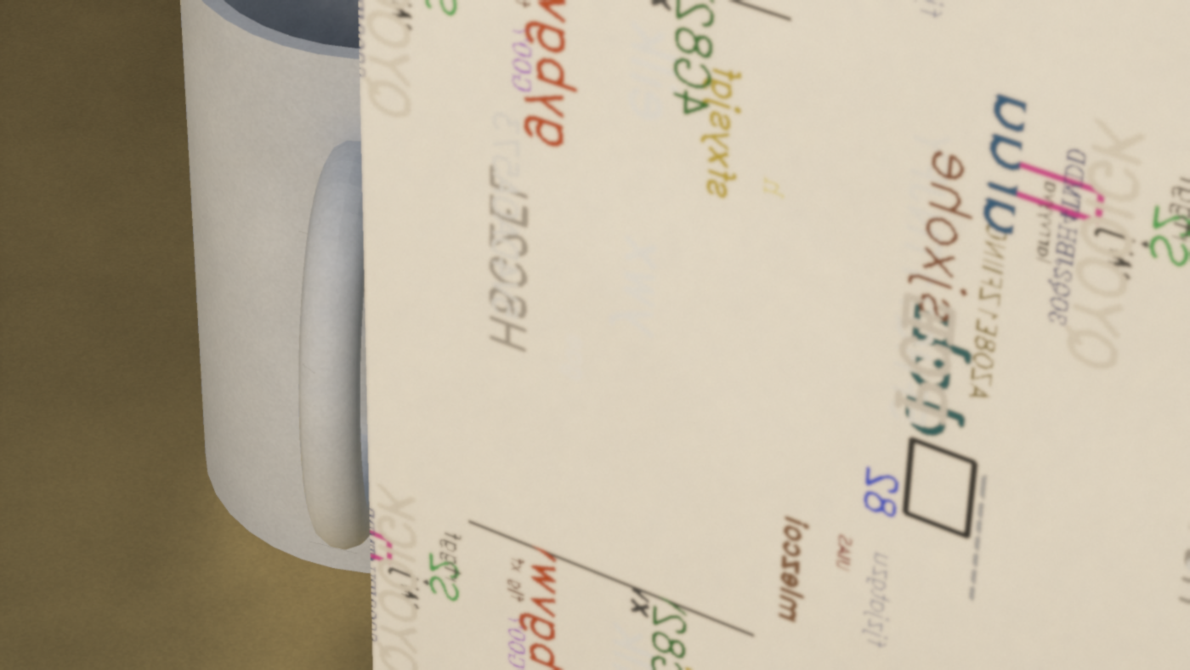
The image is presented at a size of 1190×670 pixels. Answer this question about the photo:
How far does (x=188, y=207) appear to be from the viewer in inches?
31.18

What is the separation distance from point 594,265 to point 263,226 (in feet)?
0.819

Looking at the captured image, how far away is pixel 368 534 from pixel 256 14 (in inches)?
3.85

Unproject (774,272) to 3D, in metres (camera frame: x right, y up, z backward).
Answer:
(0.019, 0.007, -0.411)

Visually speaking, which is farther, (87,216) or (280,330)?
(87,216)

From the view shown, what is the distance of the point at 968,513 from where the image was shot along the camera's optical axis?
0.415 meters

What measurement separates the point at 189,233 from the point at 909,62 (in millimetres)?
414

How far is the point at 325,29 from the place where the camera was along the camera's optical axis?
28.03 inches

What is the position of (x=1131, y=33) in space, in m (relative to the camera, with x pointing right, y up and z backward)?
(0.050, 0.028, -0.370)

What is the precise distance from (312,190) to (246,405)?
5.6 centimetres

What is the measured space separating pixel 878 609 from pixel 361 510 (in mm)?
238

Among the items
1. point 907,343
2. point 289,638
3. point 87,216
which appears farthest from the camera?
point 87,216

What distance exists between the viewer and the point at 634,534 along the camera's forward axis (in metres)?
0.444

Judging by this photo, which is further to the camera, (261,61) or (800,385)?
(261,61)

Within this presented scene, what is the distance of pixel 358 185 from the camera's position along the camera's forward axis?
2.088 ft

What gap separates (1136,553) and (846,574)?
3.7cm

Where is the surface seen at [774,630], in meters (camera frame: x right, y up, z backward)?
(0.020, -0.033, -0.440)

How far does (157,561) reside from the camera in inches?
27.89

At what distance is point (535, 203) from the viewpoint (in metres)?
0.423

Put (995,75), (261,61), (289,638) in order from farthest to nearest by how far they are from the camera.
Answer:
(289,638) → (261,61) → (995,75)

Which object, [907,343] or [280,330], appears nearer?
[907,343]

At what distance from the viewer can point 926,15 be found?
0.382 m

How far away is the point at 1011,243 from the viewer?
1.286ft
